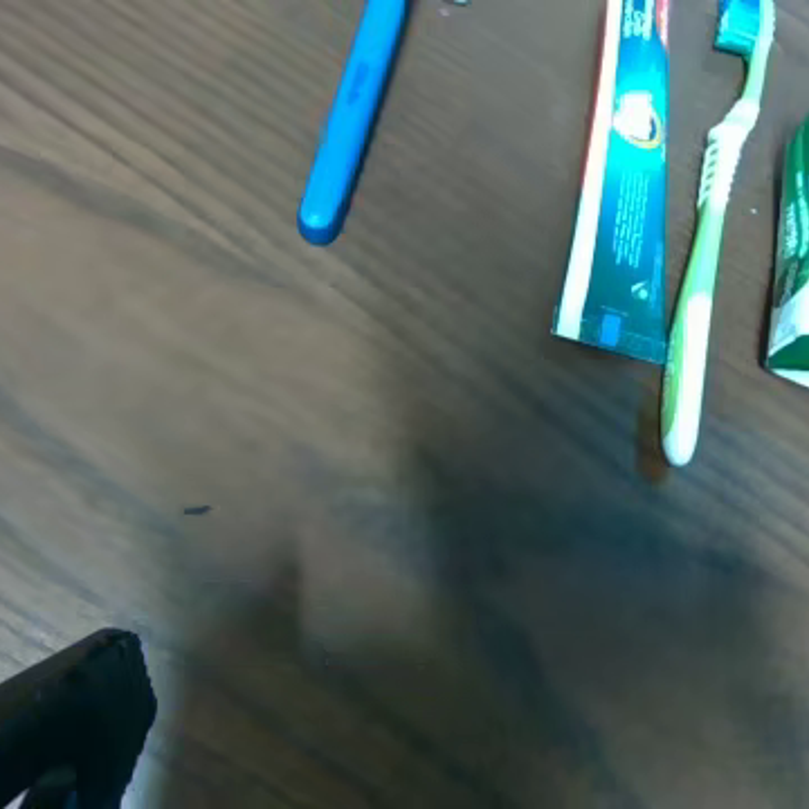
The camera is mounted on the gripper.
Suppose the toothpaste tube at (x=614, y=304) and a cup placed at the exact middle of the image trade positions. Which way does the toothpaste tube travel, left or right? Left.
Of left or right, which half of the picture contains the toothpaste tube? Right.
